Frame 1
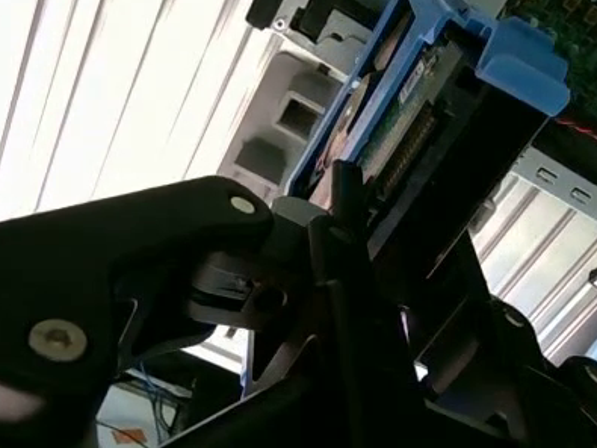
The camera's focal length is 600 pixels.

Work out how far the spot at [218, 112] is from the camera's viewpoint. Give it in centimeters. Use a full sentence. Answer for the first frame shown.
The camera sees the spot at [218, 112] at a depth of 48.3 cm.

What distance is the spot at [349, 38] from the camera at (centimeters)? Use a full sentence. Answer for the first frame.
The z-distance from the camera to the spot at [349, 38] is 27.7 cm.

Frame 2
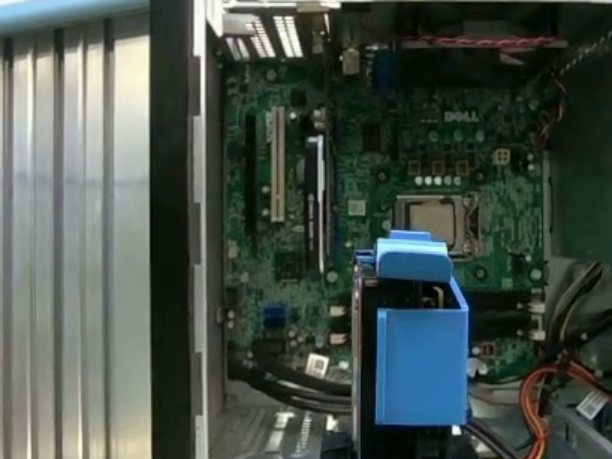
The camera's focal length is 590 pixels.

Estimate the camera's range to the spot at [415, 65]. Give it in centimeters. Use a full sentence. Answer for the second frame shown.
The distance from the camera to the spot at [415, 65] is 33.8 cm.

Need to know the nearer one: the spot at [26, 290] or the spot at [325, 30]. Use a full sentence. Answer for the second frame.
From the camera's viewpoint, the closer of the spot at [26, 290] and the spot at [325, 30] is the spot at [325, 30].

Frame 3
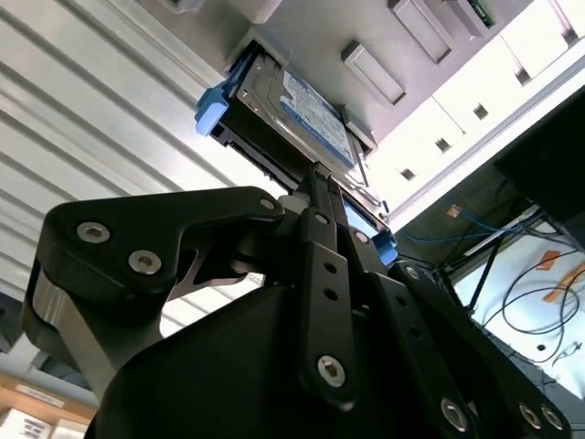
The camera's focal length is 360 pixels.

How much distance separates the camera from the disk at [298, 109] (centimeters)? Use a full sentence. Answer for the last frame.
As far as I can tell, the disk at [298, 109] is 20.5 cm from the camera.

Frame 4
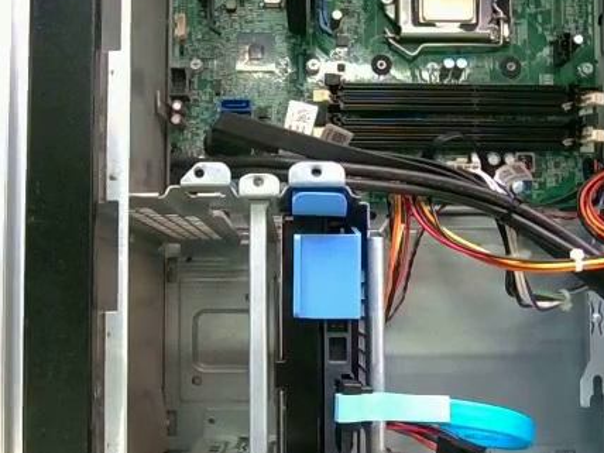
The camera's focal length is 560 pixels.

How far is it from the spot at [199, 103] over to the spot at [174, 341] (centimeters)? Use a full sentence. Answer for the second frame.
Measured point to point, the spot at [199, 103] and the spot at [174, 341] are 12.0 cm apart.

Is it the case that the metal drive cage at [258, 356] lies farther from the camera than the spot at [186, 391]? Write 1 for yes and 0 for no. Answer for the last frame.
0

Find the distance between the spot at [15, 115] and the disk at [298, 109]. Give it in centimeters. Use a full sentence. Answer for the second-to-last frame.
Taking depth into account, the spot at [15, 115] and the disk at [298, 109] are 26.7 cm apart.

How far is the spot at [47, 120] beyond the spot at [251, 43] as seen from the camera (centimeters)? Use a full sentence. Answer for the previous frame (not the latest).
Relative to the spot at [251, 43], the spot at [47, 120] is further back by 7.1 cm.

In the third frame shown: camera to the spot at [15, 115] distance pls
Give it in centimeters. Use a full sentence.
Relative to the camera, the spot at [15, 115] sits at a depth of 31.1 cm.

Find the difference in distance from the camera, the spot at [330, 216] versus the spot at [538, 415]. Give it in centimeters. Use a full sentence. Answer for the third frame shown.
Along the viewing axis, the spot at [330, 216] lies beyond the spot at [538, 415] by 5.0 cm.

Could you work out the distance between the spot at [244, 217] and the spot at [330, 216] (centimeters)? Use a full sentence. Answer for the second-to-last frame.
Measured in 3D, the distance from the spot at [244, 217] to the spot at [330, 216] is 3.8 cm.

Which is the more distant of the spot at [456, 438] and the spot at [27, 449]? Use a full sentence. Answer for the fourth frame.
Between the spot at [456, 438] and the spot at [27, 449], the greater distance from the camera belongs to the spot at [456, 438].

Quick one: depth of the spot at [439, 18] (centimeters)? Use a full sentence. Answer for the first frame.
From where the picture was taken, the spot at [439, 18] is about 14.6 cm away.

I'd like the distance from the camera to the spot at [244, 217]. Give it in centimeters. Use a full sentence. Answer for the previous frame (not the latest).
Seen from the camera, the spot at [244, 217] lies at a depth of 10.4 cm.

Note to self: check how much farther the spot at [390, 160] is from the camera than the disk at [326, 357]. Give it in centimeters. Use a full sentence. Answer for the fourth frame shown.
From the viewpoint, the spot at [390, 160] is farther than the disk at [326, 357] by approximately 8.1 cm.

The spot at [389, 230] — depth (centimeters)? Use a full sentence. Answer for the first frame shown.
The estimated depth of the spot at [389, 230] from the camera is 13.5 cm.

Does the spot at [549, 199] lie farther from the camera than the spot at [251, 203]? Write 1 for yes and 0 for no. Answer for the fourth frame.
1

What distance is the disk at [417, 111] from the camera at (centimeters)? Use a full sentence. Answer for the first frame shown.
The range from the camera to the disk at [417, 111] is 13.9 cm.

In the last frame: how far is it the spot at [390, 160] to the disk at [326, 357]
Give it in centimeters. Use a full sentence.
A string stretched from the spot at [390, 160] to the disk at [326, 357] would measure 11.2 cm.

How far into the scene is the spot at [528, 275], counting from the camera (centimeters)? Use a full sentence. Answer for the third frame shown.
The spot at [528, 275] appears at a camera distance of 130.9 cm.

